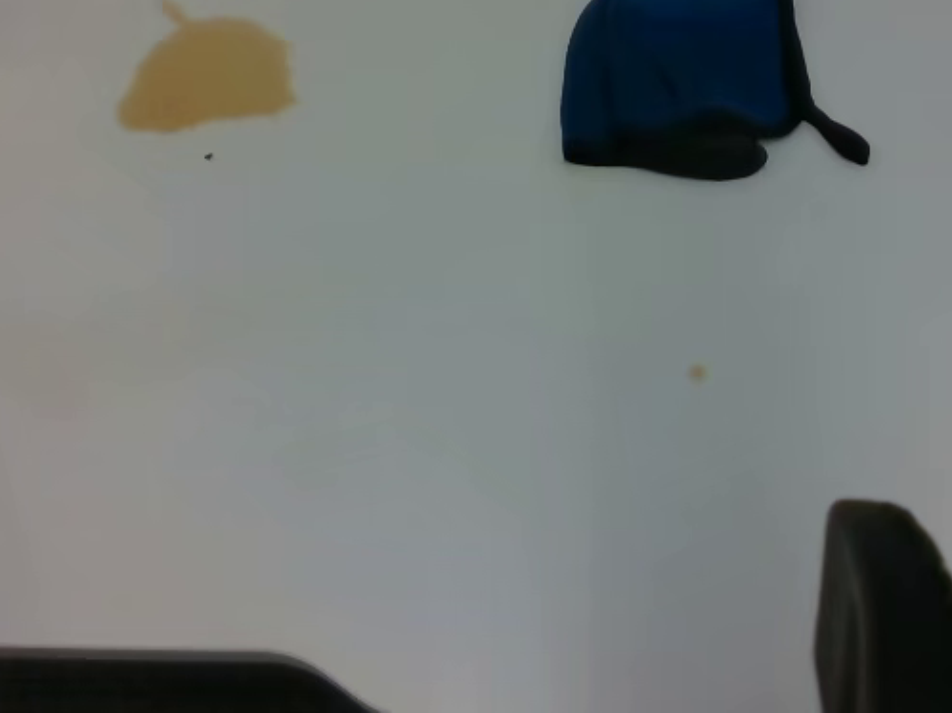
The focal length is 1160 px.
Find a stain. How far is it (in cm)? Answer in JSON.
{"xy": [220, 67], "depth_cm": 61.7}
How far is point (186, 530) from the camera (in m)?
0.485
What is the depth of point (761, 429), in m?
0.501
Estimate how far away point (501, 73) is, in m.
0.610
